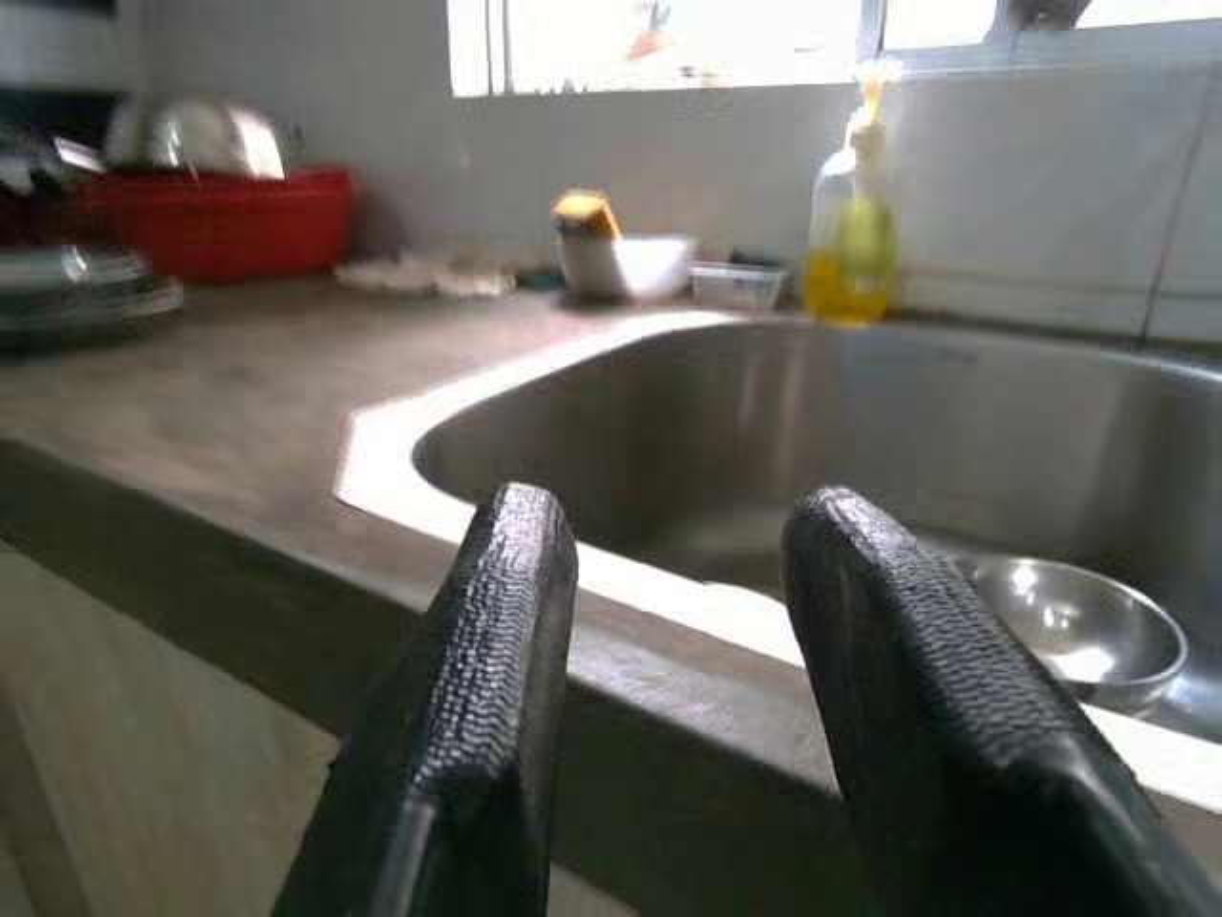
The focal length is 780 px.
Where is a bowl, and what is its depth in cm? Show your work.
Location: (1072, 621)
Edge pixels: (991, 554), (1165, 688)
Size in pixels = √((1165 − 991)² + (688 − 554)²) = 220 px
Actual size ≈ 14.1 cm
Distance = focal length × actual size ÷ size in pixels = 780 × 14.1 ÷ 220 = 50.0 cm
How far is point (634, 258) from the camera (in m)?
0.682
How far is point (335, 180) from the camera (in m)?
0.854
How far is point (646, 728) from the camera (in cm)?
18.9
